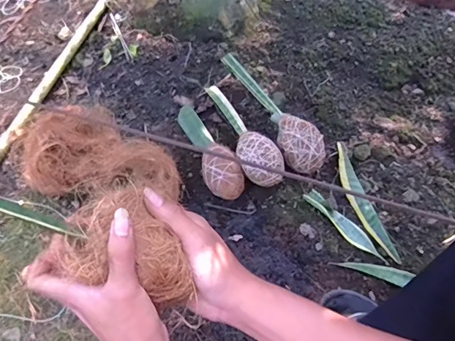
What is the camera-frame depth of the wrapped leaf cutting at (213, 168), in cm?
79.3
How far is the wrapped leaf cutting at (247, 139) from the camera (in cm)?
80.5
